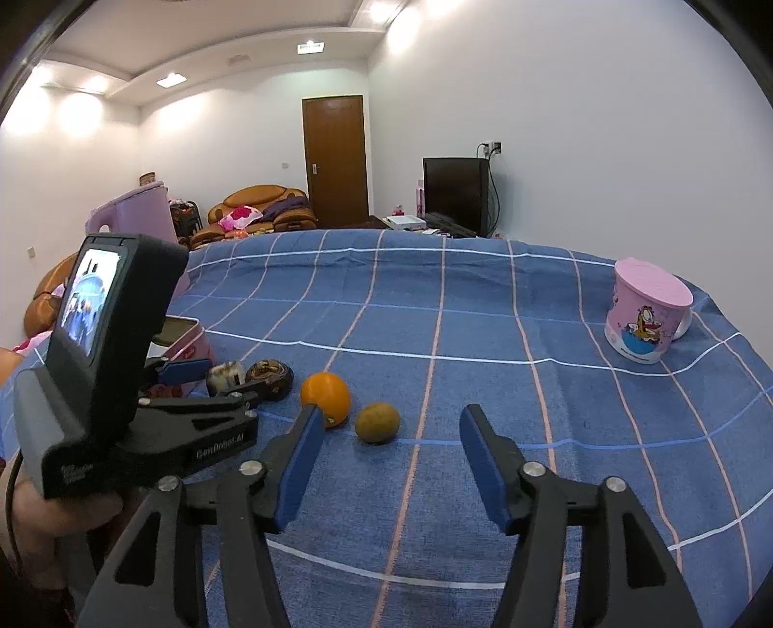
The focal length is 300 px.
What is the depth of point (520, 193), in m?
1.277
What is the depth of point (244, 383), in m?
0.212
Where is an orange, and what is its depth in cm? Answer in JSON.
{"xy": [325, 397], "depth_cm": 18.8}
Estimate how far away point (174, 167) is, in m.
2.926
